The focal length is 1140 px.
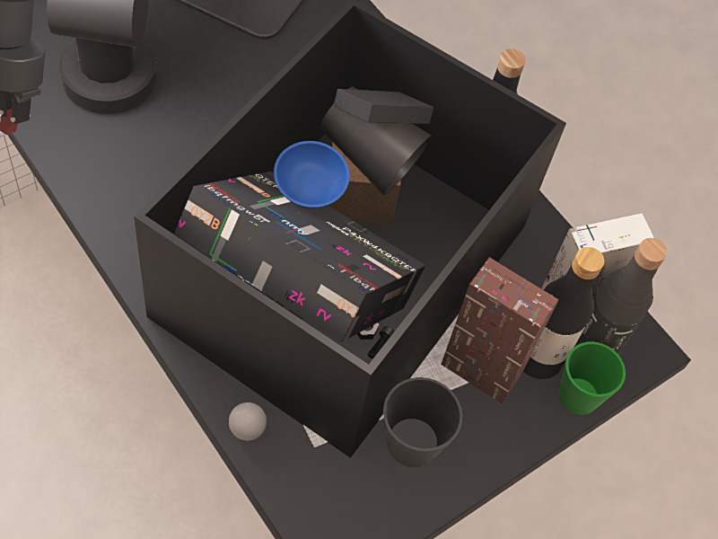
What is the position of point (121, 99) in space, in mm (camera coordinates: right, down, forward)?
(-312, -223, 1500)

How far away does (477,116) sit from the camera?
1379 mm

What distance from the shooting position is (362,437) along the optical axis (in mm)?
1294

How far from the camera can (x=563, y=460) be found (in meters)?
2.112

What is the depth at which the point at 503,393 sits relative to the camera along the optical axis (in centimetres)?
133.8

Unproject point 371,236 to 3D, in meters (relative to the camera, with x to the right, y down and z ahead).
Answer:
(0.014, -0.037, 1.295)

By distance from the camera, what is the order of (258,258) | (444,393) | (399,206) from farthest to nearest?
(399,206) → (444,393) → (258,258)

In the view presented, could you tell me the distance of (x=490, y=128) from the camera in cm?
138.2

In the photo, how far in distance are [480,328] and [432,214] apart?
0.266 metres

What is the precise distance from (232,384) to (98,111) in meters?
0.433

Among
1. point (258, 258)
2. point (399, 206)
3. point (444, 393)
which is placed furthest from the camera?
point (399, 206)

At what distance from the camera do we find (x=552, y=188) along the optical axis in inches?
95.69

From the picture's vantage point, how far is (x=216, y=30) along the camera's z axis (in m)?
1.617

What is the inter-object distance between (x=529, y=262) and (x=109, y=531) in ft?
3.064

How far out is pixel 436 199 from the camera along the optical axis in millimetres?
1501

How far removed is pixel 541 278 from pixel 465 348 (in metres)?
0.198

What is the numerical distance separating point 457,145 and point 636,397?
0.382m

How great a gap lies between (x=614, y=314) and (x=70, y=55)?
2.589 feet

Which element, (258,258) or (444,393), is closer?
(258,258)

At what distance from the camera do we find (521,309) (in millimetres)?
1201

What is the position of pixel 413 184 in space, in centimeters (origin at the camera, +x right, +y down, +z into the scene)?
(7.2, -11.2, 150.9)

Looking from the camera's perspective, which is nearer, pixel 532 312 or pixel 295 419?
pixel 532 312
